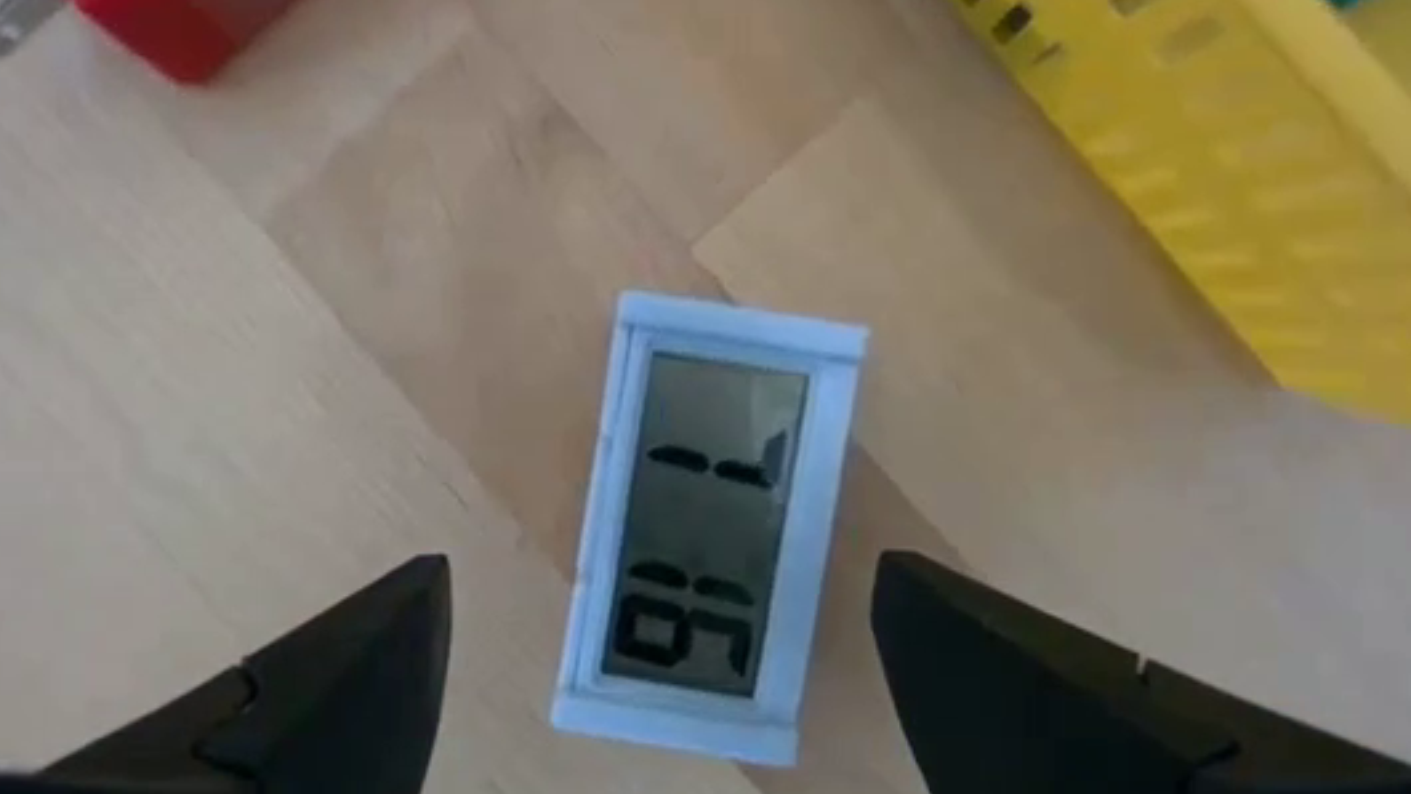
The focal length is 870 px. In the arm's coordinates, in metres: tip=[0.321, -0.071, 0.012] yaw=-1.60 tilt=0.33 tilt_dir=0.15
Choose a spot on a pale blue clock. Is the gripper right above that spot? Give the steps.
Pale blue clock: at (709, 526)
Spot straight below the gripper: (673, 573)
Gap right in the picture ≈ 0.005 m
Gap up in the picture ≈ 0.006 m
Picture right, in the arm's axes = (cos(yaw), sin(yaw)) = (cos(-1.60), sin(-1.60)) = (-0.029, -1.000)
Picture up, in the arm's axes = (-sin(yaw), cos(yaw)) = (1.000, -0.029)
Move = gap right * picture right + gap up * picture up = 0.005 * (-0.029, -1.000) + 0.006 * (1.000, -0.029) = (0.006, -0.005) m
Goal = tip + move = (0.321, -0.071) + (0.006, -0.005) = (0.327, -0.076) m
Length of the move = sqrt(0.006^2 + (-0.005)^2) = 0.008 m
Lined up (within 0.02 m)? 0.008 < 0.02, so yes
